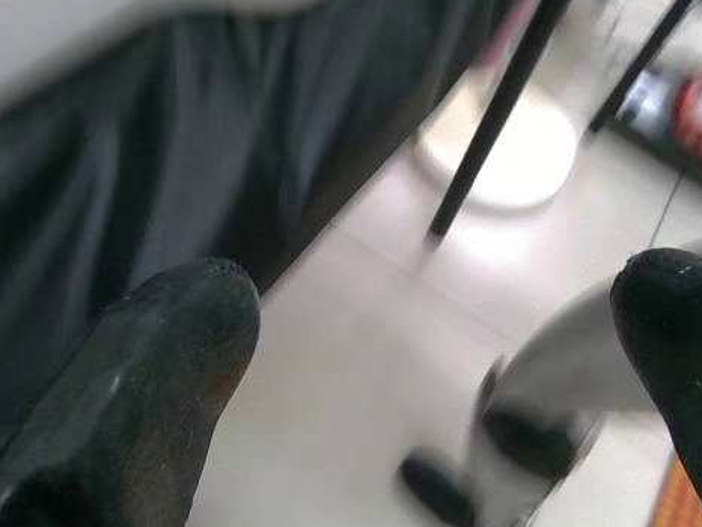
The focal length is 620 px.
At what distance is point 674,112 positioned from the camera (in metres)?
1.237

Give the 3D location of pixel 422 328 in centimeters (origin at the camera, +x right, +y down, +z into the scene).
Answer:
(11.4, 10.1, 94.3)

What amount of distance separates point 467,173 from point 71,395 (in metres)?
0.792

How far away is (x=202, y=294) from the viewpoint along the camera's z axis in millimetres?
86

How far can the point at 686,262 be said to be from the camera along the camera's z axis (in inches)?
3.27

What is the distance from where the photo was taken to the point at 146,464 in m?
0.067

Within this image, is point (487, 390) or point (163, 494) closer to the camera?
point (163, 494)

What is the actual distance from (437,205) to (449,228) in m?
0.052

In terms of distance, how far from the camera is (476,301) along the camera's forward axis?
0.983m

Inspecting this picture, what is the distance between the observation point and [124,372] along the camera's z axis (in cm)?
6.6

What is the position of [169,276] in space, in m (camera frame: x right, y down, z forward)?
(-0.027, 0.002, 0.092)

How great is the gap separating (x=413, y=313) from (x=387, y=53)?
2.659 feet

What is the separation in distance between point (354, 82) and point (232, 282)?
0.080m

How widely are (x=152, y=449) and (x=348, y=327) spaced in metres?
0.861

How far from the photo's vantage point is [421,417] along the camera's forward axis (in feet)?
2.840

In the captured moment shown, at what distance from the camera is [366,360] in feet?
2.956

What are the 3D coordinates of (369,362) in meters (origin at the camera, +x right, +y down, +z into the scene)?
(0.031, 0.145, 0.900)

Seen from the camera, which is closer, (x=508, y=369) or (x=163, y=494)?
(x=163, y=494)

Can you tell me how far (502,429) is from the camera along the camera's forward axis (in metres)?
0.497
